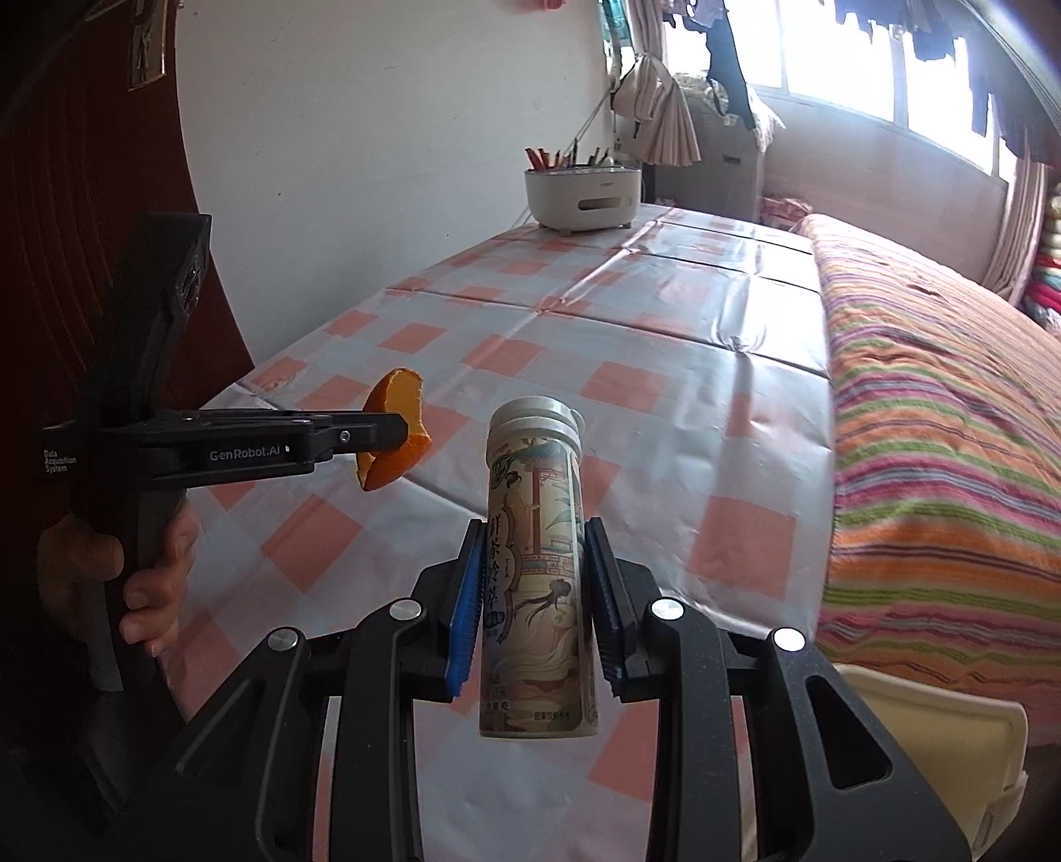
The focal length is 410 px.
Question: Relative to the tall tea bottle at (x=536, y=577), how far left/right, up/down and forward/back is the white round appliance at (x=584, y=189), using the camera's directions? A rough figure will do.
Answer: right by 86 millimetres, then up by 447 millimetres, then forward by 497 millimetres

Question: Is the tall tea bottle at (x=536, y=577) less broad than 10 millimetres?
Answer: no

